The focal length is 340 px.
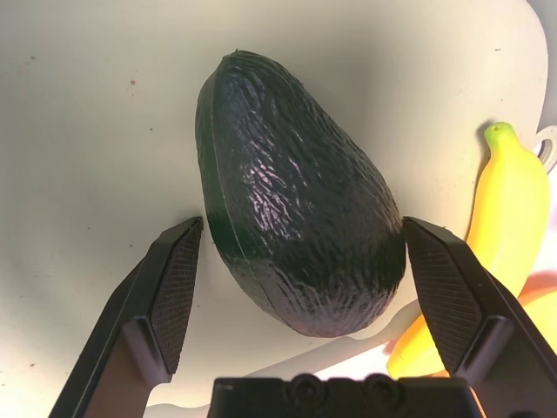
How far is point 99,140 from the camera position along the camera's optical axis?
4.43 inches

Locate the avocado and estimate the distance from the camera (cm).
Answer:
(300, 196), 8.9 cm

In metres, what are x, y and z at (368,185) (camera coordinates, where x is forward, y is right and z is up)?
(0.099, 0.027, 0.007)

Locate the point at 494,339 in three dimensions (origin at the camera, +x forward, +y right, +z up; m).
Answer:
(0.076, 0.049, -0.029)

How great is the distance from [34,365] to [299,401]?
0.13 metres

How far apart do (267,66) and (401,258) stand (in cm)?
7.2

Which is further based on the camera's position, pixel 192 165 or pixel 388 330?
pixel 388 330

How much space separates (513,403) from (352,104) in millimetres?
110

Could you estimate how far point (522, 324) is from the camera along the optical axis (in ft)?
0.24

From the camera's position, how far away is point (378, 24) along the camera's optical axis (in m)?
0.13

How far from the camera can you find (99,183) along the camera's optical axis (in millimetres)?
118

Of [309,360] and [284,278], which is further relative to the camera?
[309,360]

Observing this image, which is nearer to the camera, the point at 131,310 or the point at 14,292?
the point at 131,310

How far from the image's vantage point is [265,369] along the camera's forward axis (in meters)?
0.18

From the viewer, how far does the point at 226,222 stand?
0.317ft

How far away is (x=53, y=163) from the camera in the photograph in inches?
4.35

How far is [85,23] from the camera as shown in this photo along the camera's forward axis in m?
0.10
